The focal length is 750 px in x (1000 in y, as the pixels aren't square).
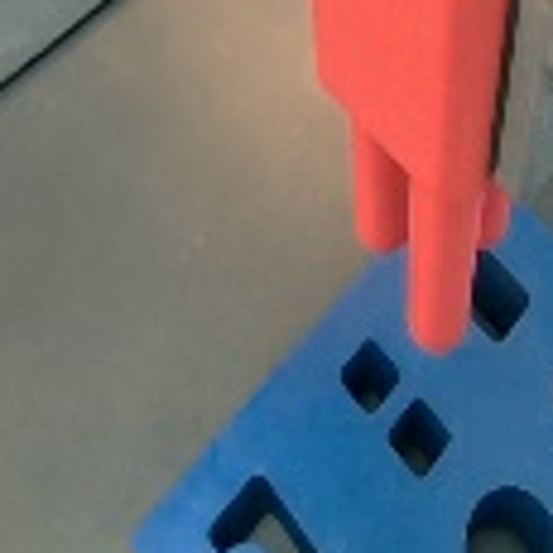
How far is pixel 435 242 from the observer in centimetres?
15.1

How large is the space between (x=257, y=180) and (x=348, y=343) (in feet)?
0.428

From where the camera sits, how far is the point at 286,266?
17.54 inches

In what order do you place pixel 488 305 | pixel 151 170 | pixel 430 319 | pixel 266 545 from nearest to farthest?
pixel 430 319, pixel 266 545, pixel 488 305, pixel 151 170

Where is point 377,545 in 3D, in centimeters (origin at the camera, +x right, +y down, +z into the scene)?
(4.5, 8.8, 33.3)

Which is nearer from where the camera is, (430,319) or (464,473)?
(430,319)

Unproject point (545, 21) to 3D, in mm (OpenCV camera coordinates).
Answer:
(38, -27, 100)

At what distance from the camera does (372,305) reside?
377mm

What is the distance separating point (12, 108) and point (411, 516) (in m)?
0.334

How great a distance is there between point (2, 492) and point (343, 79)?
13.05 inches

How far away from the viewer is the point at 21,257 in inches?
18.41

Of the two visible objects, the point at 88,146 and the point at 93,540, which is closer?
the point at 93,540

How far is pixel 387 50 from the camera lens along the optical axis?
0.124m

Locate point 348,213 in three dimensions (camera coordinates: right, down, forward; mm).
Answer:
(45, -29, 454)

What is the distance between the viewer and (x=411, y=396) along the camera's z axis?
357mm

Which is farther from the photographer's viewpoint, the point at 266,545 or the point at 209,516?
the point at 266,545

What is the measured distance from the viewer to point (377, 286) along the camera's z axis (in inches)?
14.95

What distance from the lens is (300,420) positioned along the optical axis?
35.9 cm

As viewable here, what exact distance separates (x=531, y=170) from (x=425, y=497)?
233mm

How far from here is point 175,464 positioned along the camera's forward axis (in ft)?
1.342

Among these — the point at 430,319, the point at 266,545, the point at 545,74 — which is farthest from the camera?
the point at 266,545

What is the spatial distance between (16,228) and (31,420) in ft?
0.317

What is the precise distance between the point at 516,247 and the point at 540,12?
0.293m
